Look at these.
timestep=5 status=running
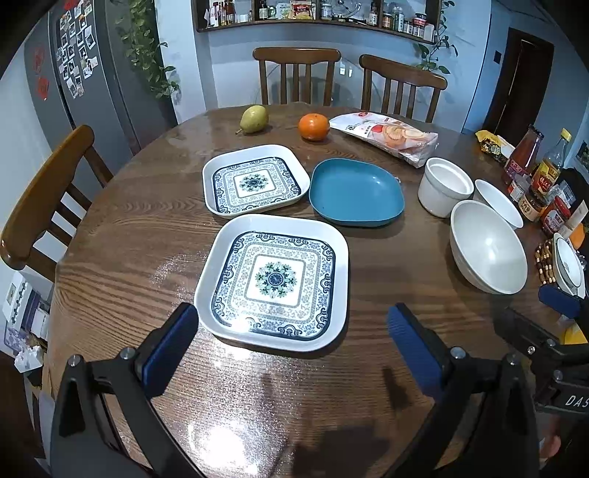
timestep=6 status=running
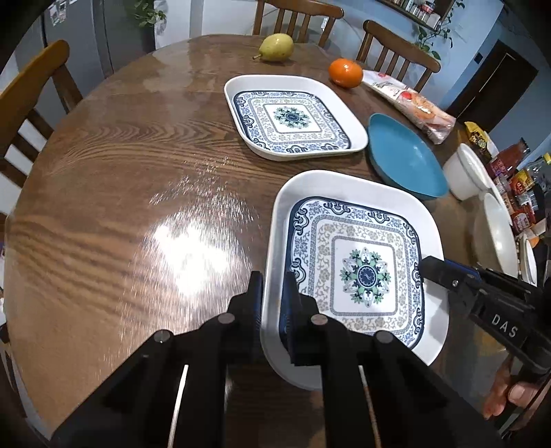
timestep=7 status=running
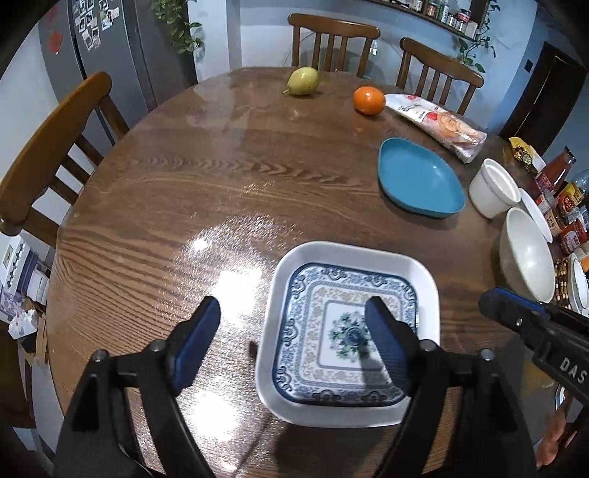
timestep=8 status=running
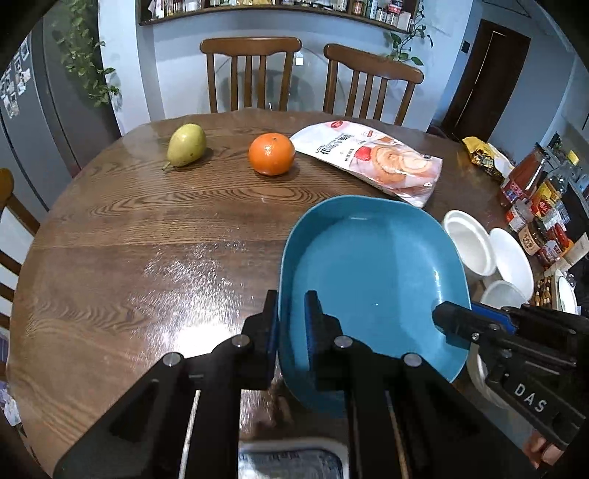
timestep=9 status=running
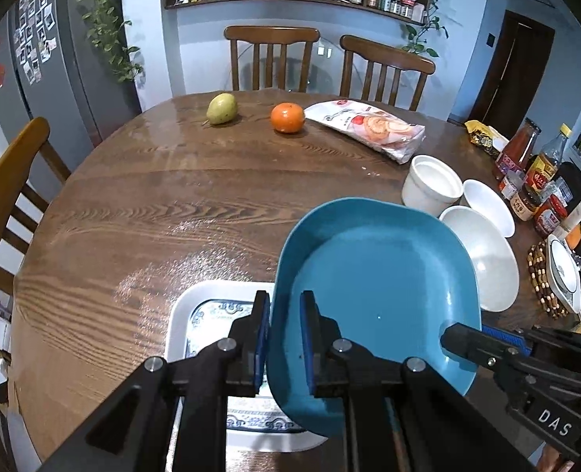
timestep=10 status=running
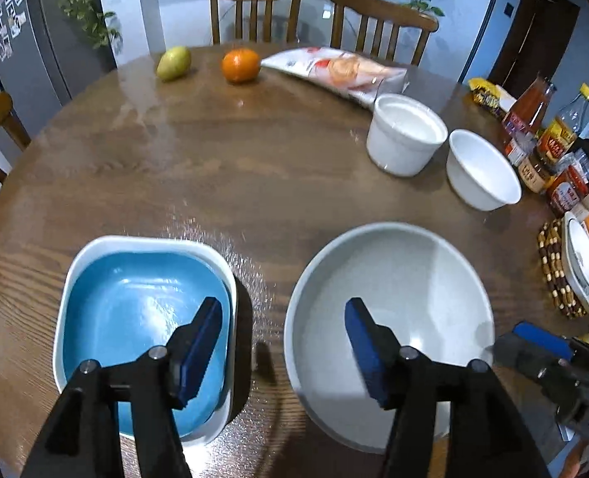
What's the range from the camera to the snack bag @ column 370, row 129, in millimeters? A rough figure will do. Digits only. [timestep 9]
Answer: 364
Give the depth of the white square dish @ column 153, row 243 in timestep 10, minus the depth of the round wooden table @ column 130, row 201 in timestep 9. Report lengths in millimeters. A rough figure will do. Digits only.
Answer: -126
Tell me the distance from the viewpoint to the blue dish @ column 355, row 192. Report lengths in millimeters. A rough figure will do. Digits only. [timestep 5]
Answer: 318
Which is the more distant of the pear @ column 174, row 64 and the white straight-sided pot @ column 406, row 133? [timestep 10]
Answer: pear
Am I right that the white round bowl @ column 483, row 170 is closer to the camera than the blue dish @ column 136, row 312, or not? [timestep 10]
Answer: No.
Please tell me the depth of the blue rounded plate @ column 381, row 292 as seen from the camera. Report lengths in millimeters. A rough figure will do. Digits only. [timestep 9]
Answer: 137
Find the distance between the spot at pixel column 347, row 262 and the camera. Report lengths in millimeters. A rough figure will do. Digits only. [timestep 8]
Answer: 141
